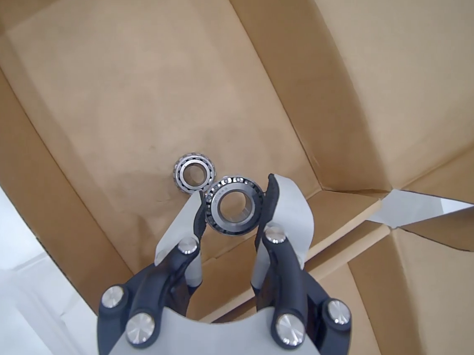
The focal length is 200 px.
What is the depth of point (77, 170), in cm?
16.4
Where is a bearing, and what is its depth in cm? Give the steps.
Pixel: (234, 228)
Opposite edges: (234, 176), (234, 235)
Size in pixels = 235 − 176 = 59 px
Actual size ≈ 3.6 cm
Distance = focal length × actual size / size in pixels = 200 × 3.6 / 59 = 12.2 cm
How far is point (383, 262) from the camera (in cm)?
16.4
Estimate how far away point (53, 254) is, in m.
0.113
